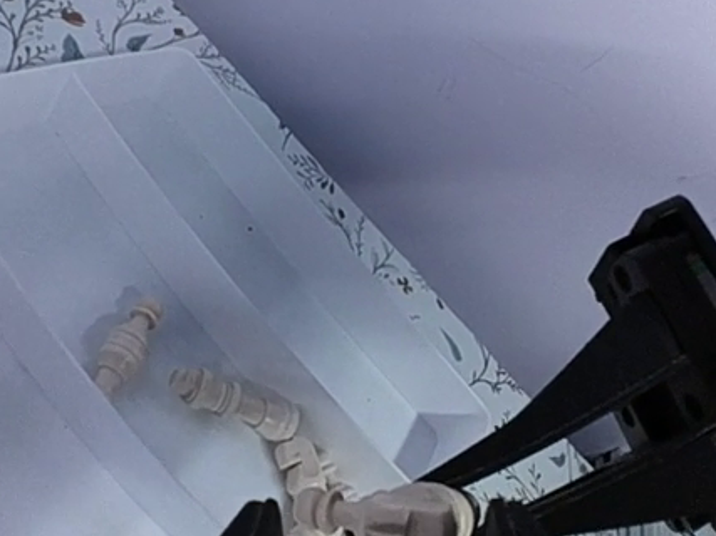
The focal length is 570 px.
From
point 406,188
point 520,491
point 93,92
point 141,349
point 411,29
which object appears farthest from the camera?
point 406,188

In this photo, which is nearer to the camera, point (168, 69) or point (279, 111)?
point (168, 69)

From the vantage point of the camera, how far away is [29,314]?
0.161 metres

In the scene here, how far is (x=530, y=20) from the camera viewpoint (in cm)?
36.3

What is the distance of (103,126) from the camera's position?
0.225m

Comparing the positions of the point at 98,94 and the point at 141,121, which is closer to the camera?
the point at 98,94

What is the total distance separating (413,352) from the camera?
0.995 ft

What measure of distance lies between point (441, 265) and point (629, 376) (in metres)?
0.343

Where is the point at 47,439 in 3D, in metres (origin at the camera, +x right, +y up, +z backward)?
(-0.104, -0.059, -0.168)

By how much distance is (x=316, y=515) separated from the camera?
0.135m

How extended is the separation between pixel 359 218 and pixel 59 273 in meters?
0.227

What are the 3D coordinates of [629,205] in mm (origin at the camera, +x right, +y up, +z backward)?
(205, 46, -397)

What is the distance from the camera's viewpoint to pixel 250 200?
0.305m

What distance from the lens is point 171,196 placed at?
27.2 cm

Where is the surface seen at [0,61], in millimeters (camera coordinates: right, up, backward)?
(-178, 99, -233)

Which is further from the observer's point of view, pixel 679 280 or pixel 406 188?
pixel 406 188

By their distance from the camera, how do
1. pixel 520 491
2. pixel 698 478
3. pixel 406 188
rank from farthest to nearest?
1. pixel 406 188
2. pixel 520 491
3. pixel 698 478

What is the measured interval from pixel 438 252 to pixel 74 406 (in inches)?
13.33

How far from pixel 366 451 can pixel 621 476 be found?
0.440 ft

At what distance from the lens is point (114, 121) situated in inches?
10.54

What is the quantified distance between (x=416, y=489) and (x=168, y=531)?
0.105 metres

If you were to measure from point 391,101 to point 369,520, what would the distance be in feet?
1.155

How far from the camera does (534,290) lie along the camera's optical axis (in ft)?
1.485
